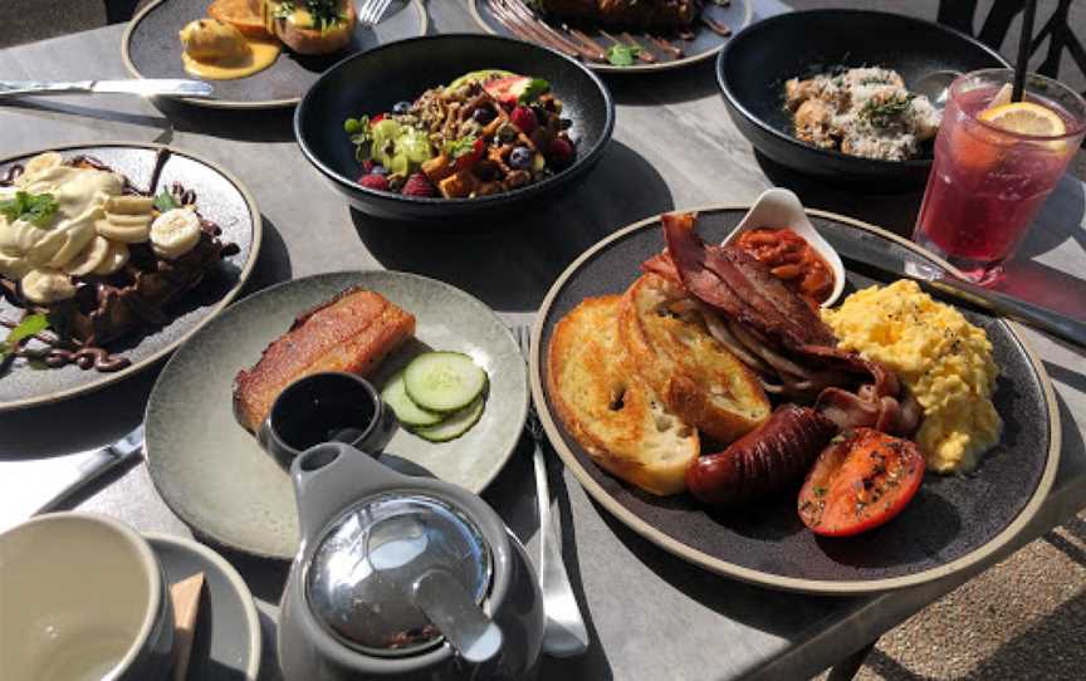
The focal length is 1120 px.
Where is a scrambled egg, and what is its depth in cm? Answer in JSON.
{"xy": [928, 366], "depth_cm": 59.4}
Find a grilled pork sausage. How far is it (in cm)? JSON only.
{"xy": [762, 457], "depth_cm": 55.5}
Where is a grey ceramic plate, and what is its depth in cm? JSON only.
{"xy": [774, 524], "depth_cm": 55.9}
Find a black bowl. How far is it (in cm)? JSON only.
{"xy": [430, 72], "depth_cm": 91.5}
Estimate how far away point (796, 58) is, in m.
0.923
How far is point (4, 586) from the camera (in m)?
0.481
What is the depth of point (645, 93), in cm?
95.1
